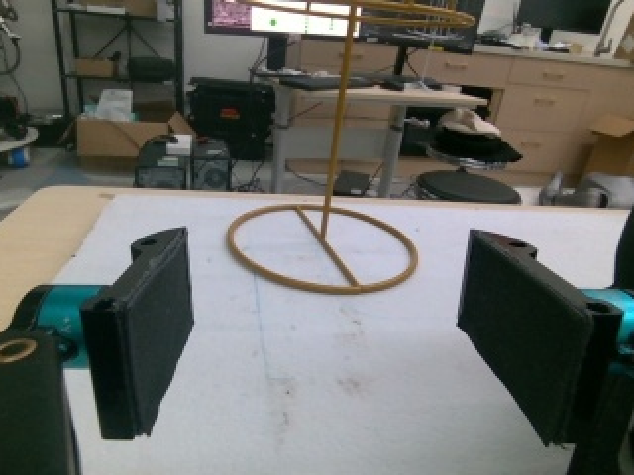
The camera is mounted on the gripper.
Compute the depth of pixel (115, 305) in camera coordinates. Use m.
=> ~0.067 metres
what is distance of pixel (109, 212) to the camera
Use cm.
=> ~38.3 centimetres
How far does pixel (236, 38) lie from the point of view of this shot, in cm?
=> ~293.7 centimetres
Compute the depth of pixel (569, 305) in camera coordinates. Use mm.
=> ~73 millimetres
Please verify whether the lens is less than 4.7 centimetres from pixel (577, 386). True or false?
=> false
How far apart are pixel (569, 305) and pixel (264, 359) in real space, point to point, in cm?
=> ~18.2 centimetres
